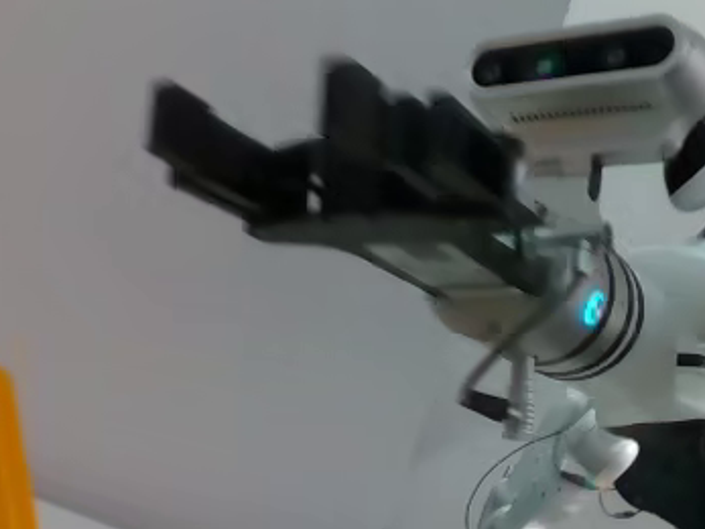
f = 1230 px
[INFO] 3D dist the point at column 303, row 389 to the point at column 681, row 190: 141.2 centimeters
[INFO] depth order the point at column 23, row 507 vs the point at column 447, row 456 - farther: the point at column 447, row 456
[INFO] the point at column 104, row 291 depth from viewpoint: 81.2 centimeters
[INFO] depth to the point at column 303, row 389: 80.3 centimeters
